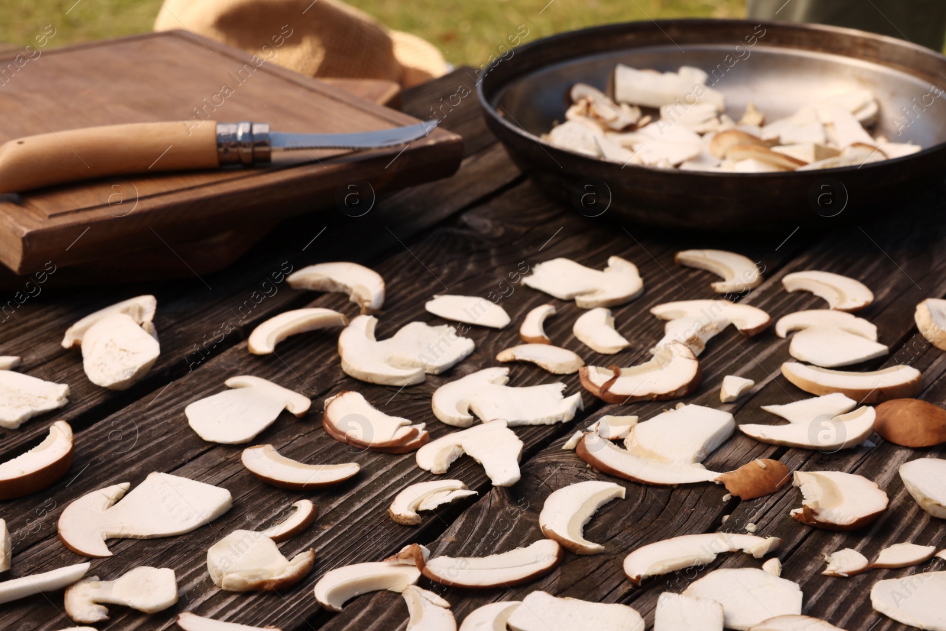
How far away does the mushroom slice with brown edge located at (140,512) sit from the point where this was shot? No need to be exact.
Answer:
0.43m
Farther one, the pile of mushroom slices located at (713,132) or point (508,435)?
Answer:
the pile of mushroom slices located at (713,132)
Depth order question: does point (287,194) come after point (469,508) going away from the camera? (yes/no)
Answer:
yes
